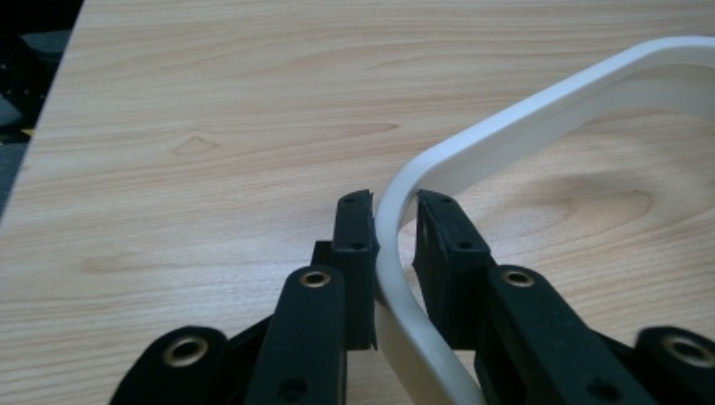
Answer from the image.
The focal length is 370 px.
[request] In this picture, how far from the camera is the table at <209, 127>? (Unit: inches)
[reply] 7.3 in.
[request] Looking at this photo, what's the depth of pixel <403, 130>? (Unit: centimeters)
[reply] 19.4 cm.
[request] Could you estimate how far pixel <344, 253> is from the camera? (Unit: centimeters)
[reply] 7.7 cm.
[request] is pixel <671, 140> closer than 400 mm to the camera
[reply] Yes.
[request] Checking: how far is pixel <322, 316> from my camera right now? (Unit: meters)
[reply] 0.061 m.
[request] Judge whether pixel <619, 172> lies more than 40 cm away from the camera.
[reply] No.
